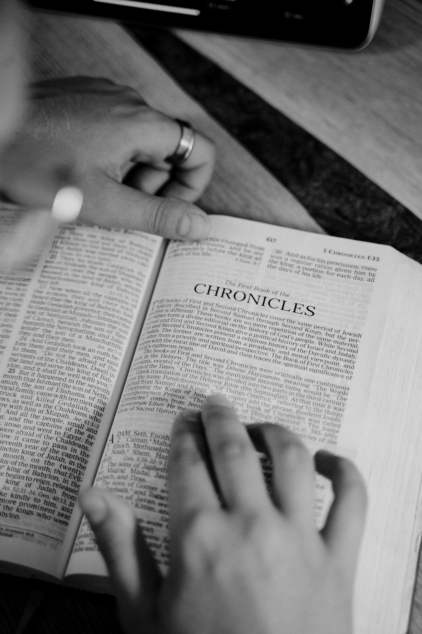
[INFO] the bible page @ (x=246, y=353) breadth (mm): 124
[INFO] physically larger of the bible page @ (x=246, y=353), the silver ring @ (x=183, y=144): bible page
[INFO] the bible page @ (x=246, y=353) depth from viewpoint (mm): 363
